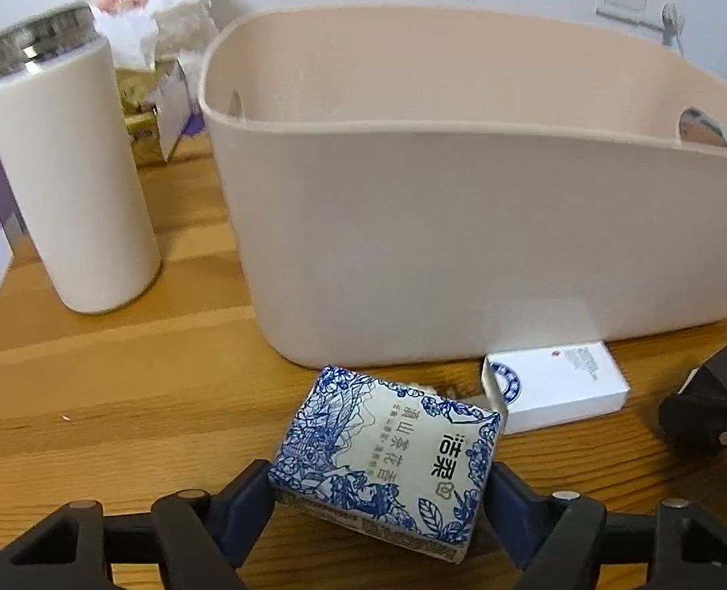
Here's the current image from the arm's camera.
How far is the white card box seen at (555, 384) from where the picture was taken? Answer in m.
0.194 meters.
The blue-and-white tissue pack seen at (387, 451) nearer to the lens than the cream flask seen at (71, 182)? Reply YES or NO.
YES.
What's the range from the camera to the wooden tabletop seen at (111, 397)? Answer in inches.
8.0 inches.
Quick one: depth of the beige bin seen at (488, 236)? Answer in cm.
15.8 centimeters.
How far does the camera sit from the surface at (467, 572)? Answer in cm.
15.1 centimeters.
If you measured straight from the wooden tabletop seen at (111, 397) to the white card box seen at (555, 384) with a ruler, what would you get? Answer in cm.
19.4 centimeters.
